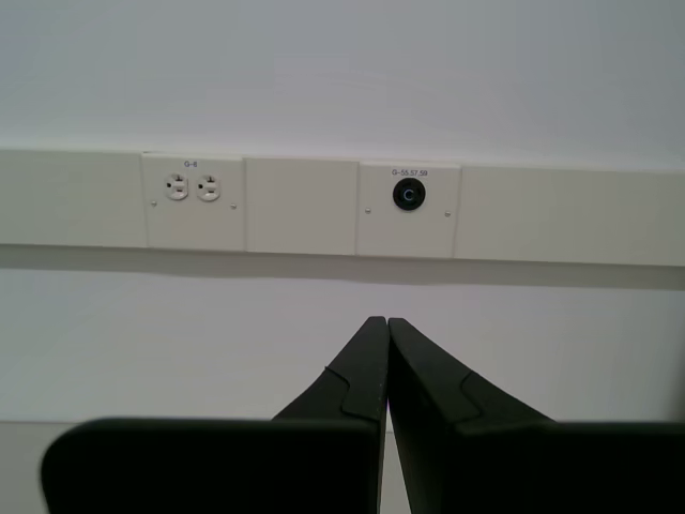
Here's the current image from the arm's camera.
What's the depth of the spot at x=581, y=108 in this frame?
49.2 cm

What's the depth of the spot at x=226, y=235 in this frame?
49.2 cm

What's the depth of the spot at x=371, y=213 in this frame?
48.8 cm

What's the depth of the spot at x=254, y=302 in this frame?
55.2 cm

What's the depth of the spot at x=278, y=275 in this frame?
54.1 cm

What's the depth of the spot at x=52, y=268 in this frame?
52.9 cm

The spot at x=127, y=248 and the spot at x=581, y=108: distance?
58.0 cm

